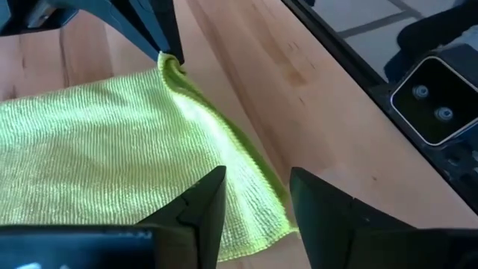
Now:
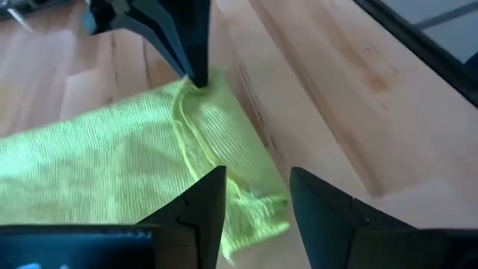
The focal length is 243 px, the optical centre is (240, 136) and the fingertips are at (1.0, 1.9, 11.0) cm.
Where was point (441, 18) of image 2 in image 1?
[358, 29]
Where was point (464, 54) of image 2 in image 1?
[377, 62]
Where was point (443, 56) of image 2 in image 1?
[356, 61]
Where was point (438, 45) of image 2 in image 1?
[355, 52]
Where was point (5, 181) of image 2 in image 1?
out of view
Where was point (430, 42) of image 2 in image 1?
[349, 48]
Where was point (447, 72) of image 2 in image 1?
[357, 75]
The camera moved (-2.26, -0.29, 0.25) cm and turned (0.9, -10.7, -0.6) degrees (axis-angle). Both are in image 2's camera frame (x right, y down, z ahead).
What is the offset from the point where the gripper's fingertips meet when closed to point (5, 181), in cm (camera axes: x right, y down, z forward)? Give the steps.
Same point in image 1: out of view, so can't triangulate
Estimated depth ≈ 18.4 cm
Right of the camera ≈ -18.1 cm
Down from the camera ≈ 3.4 cm
Offset = (right, down, depth) - fingertips = (-18.1, 3.4, 18.4) - (1.0, 1.9, 11.0) = (-19.1, 1.5, 7.4) cm
Between the fingers? no
